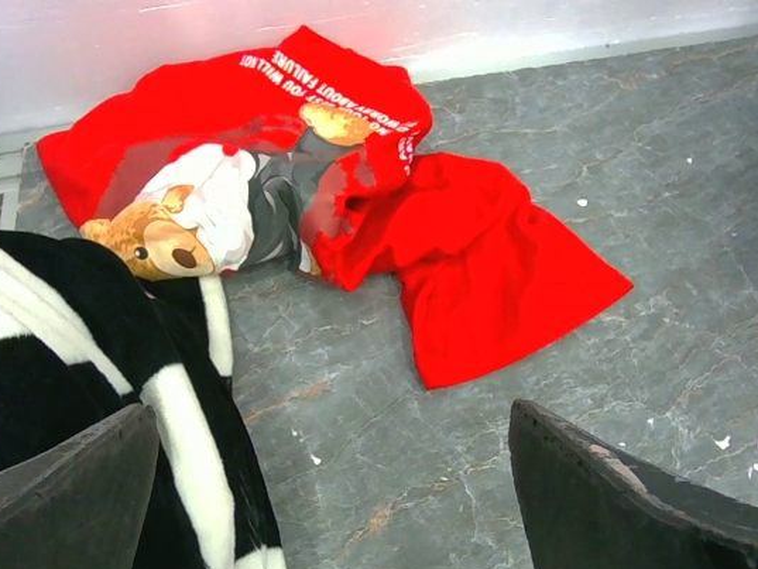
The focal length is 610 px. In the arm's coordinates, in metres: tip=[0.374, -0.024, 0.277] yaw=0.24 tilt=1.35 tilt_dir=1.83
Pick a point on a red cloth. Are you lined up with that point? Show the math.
Red cloth: at (435, 219)
Where the gripper would land if lowered straight down: (374, 557)
Offset right in the picture: about 0.053 m
Offset up in the picture: about 0.220 m
Picture right, in the arm's axes = (cos(yaw), sin(yaw)) = (cos(0.24), sin(0.24)) = (0.971, 0.238)
Picture up, in the arm's axes = (-sin(yaw), cos(yaw)) = (-0.238, 0.971)
Move = offset right * picture right + offset up * picture up = 0.053 * (0.971, 0.238) + 0.220 * (-0.238, 0.971) = (-0.001, 0.226) m
New position = tip + move = (0.374, -0.024) + (-0.001, 0.226) = (0.373, 0.202) m
Length of the move = sqrt((-0.001)^2 + 0.226^2) = 0.226 m
Lined up (within 0.02 m)? 0.226 >= 0.02, so no
